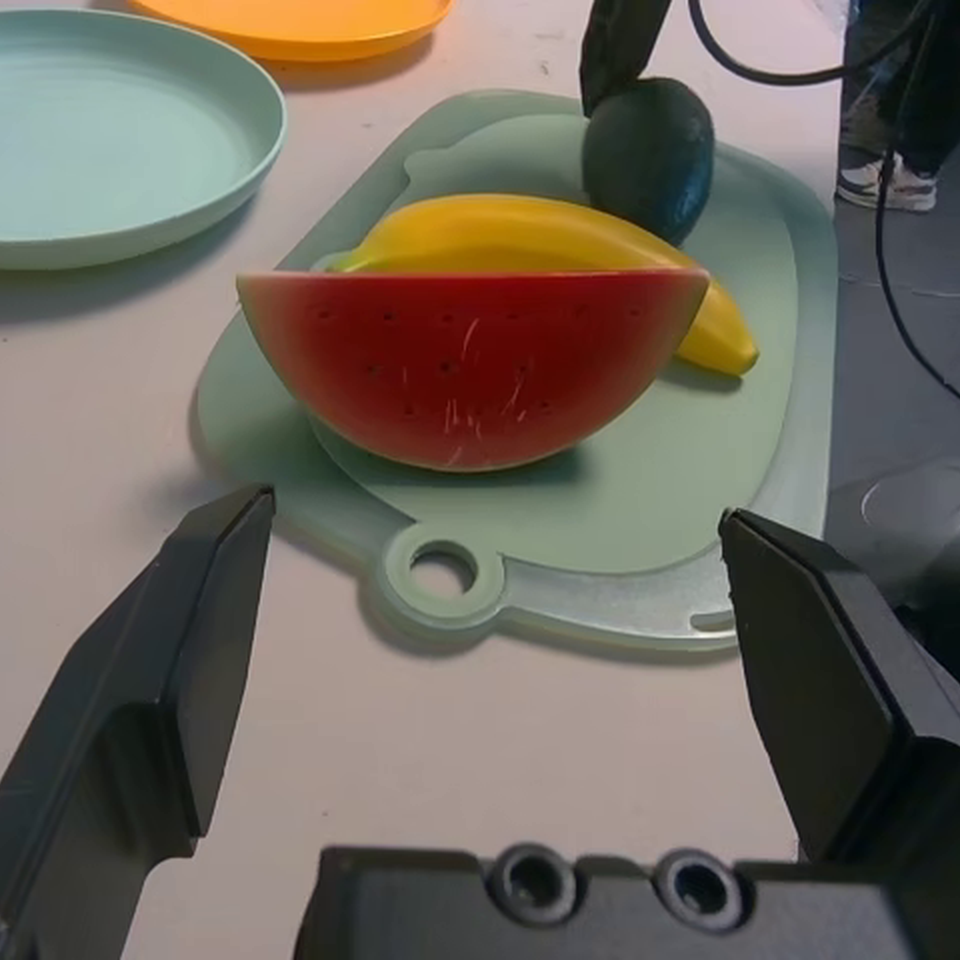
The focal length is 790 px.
If a person looks straight into the lens, is the avocado on their left side relative to the watermelon?
yes
Moving the avocado which way, right or left, would make it more off-centre in the picture?
right
Towing the avocado and the watermelon away from the lens together, is the watermelon the trailing one?
yes
Plotting raw top-origin pixel (x, y) centers on a standard y-up chart, which point sits nearer the chart's top, the avocado or the watermelon?
the watermelon
